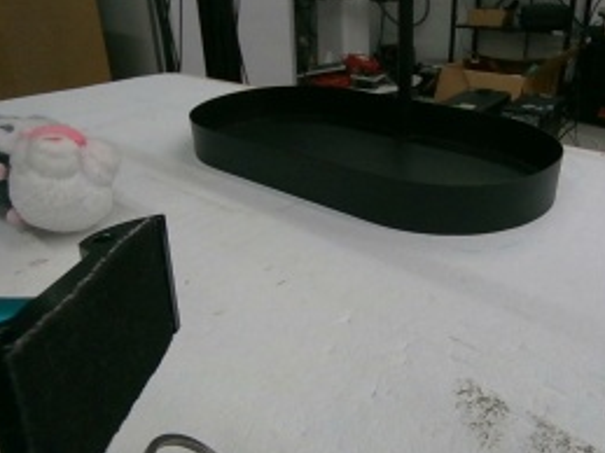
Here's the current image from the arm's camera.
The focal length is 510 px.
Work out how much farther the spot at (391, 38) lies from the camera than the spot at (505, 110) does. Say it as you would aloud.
One hundred fifty-two centimetres.
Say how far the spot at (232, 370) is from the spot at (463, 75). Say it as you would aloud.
Two hundred sixty-one centimetres.
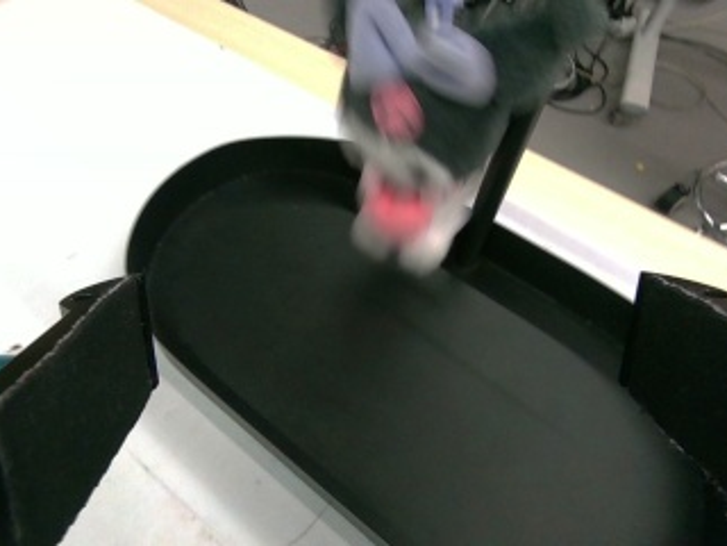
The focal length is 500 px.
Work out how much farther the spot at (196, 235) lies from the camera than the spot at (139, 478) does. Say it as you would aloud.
Seven centimetres.
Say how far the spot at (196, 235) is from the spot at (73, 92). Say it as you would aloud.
Seventeen centimetres.
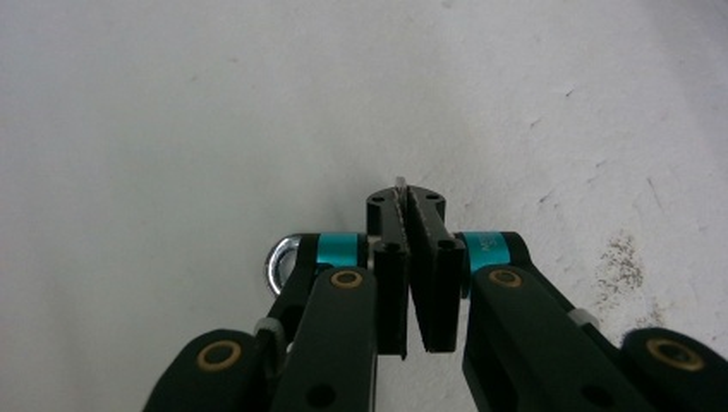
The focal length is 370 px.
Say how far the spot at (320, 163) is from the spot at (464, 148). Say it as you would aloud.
Five centimetres.
